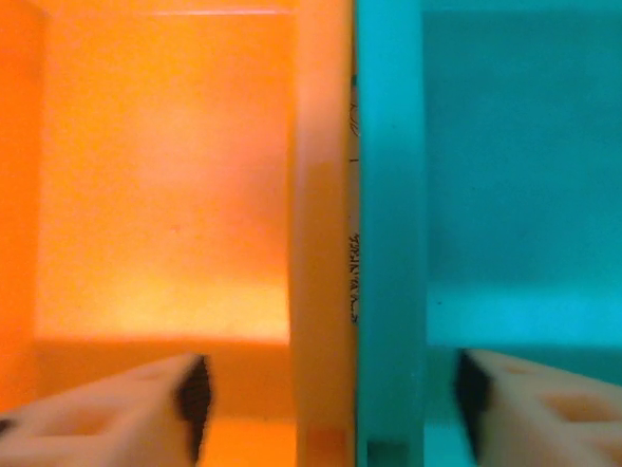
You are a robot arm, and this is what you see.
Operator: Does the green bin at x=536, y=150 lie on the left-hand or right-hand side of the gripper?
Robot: Right
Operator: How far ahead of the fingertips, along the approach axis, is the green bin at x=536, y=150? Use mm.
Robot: 67 mm
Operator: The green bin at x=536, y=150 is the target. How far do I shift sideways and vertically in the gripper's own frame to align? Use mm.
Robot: Right: 71 mm; up: 32 mm
